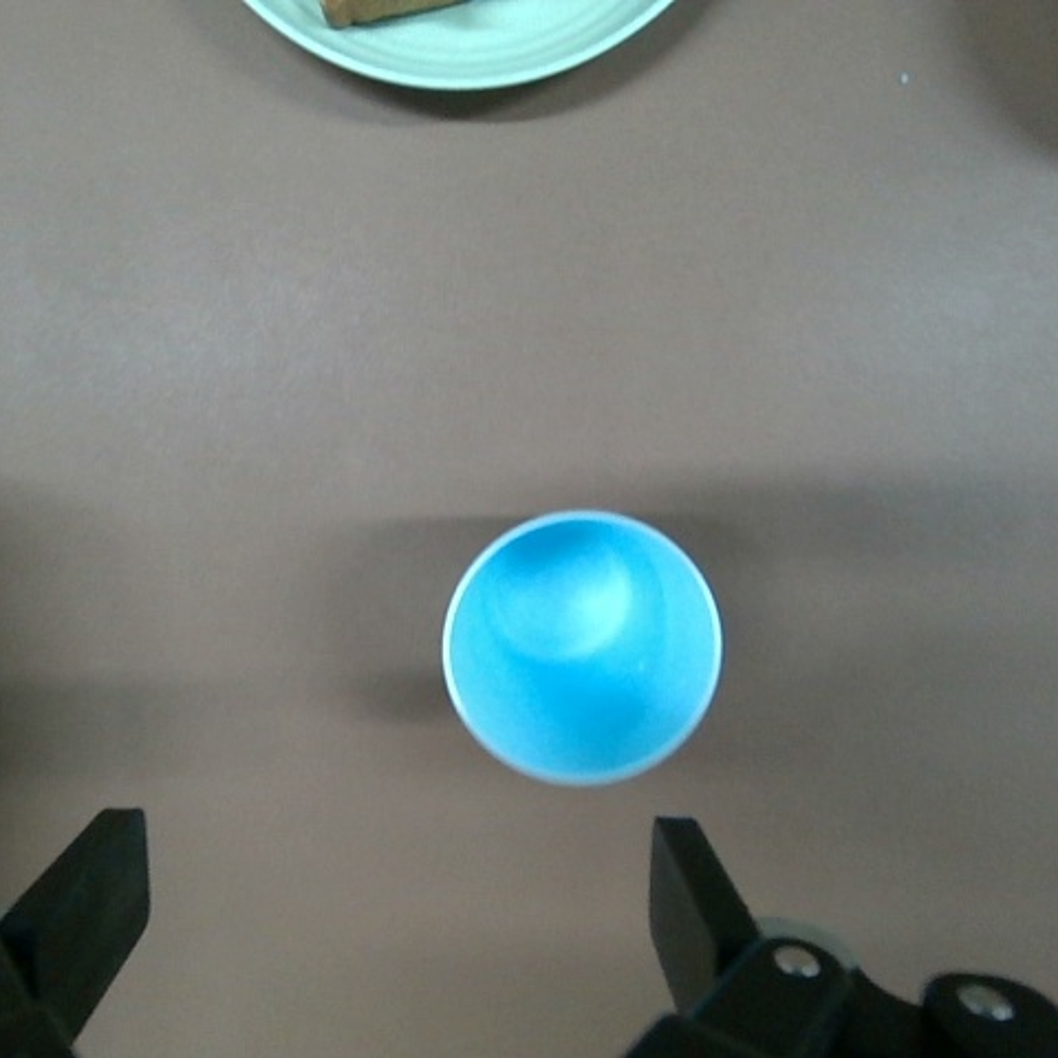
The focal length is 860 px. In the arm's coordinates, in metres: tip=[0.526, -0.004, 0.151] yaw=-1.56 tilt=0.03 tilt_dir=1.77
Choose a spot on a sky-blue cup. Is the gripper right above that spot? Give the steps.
Sky-blue cup: at (583, 633)
Spot straight below the gripper: (442, 663)
Offset right in the picture ≈ 0.052 m
Offset up in the picture ≈ 0.011 m
Picture right, in the arm's axes = (cos(yaw), sin(yaw)) = (cos(-1.56), sin(-1.56)) = (0.011, -1.000)
Picture up, in the arm's axes = (-sin(yaw), cos(yaw)) = (1.000, 0.011)
Move = offset right * picture right + offset up * picture up = 0.052 * (0.011, -1.000) + 0.011 * (1.000, 0.011) = (0.012, -0.052) m
Goal = tip + move = (0.526, -0.004) + (0.012, -0.052) = (0.538, -0.056) m
Length of the move = sqrt(0.012^2 + (-0.052)^2) = 0.053 m
Lined up (within 0.02 m)? 0.053 >= 0.02, so no
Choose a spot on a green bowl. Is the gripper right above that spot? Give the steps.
Green bowl: at (470, 45)
Spot straight below the gripper: (442, 663)
Offset right in the picture ≈ 0.015 m
Offset up in the picture ≈ 0.215 m
Picture right, in the arm's axes = (cos(yaw), sin(yaw)) = (cos(-1.56), sin(-1.56)) = (0.011, -1.000)
Picture up, in the arm's axes = (-sin(yaw), cos(yaw)) = (1.000, 0.011)
Move = offset right * picture right + offset up * picture up = 0.015 * (0.011, -1.000) + 0.215 * (1.000, 0.011) = (0.215, -0.013) m
Goal = tip + move = (0.526, -0.004) + (0.215, -0.013) = (0.741, -0.017) m
Length of the move = sqrt(0.215^2 + (-0.013)^2) = 0.215 m
Lined up (within 0.02 m)? 0.215 >= 0.02, so no
